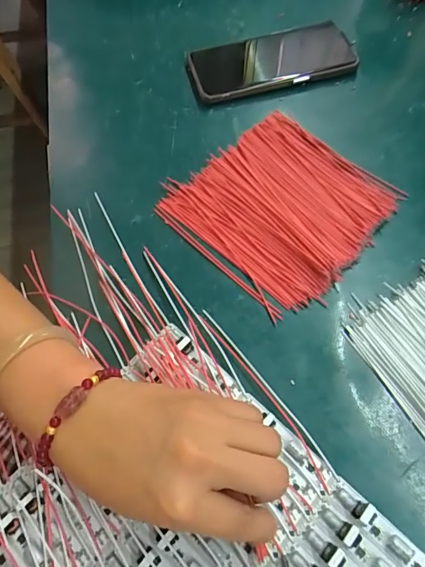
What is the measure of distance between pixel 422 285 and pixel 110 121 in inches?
12.72

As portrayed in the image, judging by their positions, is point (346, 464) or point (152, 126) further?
point (152, 126)

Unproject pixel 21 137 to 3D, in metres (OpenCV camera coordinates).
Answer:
(-0.572, -0.437, 1.252)

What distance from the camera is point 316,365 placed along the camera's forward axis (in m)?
0.295

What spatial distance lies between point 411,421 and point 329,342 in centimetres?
7.2

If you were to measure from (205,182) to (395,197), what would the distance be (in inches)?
6.27

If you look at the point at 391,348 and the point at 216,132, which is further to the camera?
the point at 216,132

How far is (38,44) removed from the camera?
1.343m

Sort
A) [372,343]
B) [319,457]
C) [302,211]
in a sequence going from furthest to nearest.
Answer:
1. [302,211]
2. [372,343]
3. [319,457]

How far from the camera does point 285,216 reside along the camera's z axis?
340 millimetres

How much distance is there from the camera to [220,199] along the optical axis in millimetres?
357

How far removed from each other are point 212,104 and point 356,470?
1.112ft

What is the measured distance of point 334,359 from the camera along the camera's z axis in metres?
0.295

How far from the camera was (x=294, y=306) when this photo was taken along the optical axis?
0.315 m

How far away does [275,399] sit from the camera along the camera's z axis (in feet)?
0.946

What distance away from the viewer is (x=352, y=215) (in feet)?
1.099

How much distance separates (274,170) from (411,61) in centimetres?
20.2

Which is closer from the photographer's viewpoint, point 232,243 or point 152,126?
point 232,243

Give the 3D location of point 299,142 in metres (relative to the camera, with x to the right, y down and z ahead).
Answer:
(0.077, -0.125, 0.372)

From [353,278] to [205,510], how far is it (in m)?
0.201

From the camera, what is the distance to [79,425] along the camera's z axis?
0.221 meters

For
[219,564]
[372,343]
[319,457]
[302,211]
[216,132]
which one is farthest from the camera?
[216,132]

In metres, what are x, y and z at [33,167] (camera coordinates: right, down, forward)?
(-0.557, -0.359, 1.298)
